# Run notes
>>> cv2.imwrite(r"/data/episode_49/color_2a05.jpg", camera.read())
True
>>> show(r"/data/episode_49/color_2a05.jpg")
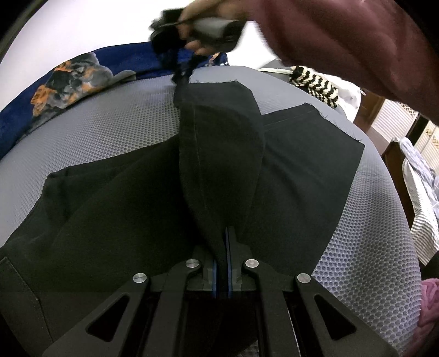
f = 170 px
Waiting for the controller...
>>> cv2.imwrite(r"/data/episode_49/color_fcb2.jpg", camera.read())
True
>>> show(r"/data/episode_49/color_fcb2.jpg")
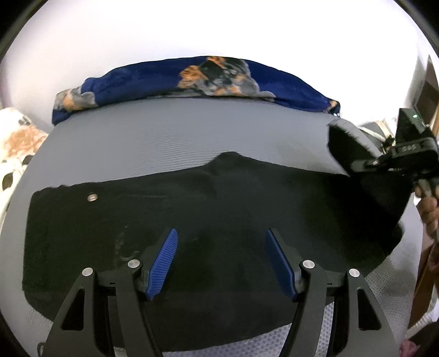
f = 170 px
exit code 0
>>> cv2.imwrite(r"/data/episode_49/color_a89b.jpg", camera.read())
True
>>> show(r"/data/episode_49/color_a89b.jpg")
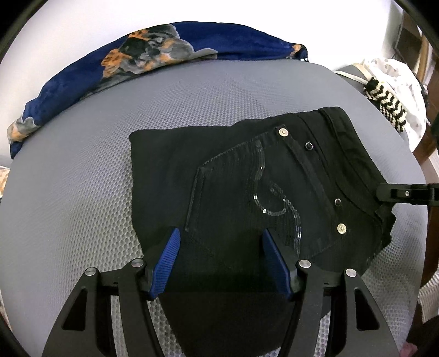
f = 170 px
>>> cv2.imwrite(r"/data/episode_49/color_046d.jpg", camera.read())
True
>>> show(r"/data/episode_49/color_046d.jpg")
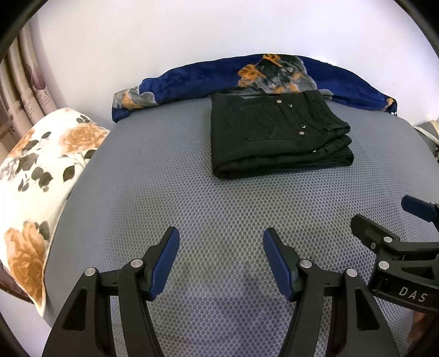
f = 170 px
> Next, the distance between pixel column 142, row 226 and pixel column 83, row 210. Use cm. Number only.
16.8
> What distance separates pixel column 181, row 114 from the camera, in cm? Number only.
40.5
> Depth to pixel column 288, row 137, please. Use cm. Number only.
25.6
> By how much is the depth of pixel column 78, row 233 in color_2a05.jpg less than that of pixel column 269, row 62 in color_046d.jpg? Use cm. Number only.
24.3
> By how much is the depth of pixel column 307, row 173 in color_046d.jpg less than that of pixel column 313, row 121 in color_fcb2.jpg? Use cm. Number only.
19.7
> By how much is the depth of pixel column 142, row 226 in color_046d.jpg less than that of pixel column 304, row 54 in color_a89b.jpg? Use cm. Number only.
18.9
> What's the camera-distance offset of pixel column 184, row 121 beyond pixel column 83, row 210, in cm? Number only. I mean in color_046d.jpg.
11.9
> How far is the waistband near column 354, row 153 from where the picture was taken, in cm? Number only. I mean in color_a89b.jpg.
14.3
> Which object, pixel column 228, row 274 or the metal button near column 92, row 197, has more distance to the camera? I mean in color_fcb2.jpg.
metal button near column 92, row 197
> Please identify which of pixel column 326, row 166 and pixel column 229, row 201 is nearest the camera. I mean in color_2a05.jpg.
pixel column 229, row 201
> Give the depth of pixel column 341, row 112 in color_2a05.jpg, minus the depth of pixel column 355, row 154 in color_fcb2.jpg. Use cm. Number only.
42.1
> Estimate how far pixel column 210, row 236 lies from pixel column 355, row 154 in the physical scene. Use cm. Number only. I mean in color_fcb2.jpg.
23.5
